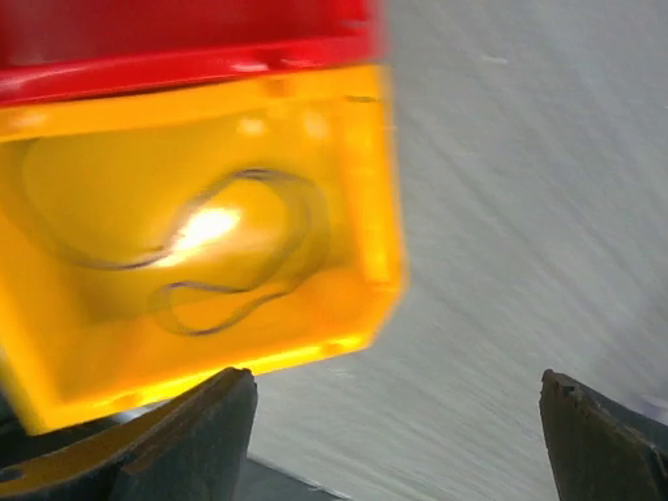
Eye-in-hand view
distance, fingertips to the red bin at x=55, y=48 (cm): 21
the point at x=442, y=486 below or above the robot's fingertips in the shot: below
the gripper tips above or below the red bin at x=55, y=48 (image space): below
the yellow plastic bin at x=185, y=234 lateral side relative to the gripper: left
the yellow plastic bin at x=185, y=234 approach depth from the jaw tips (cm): 12
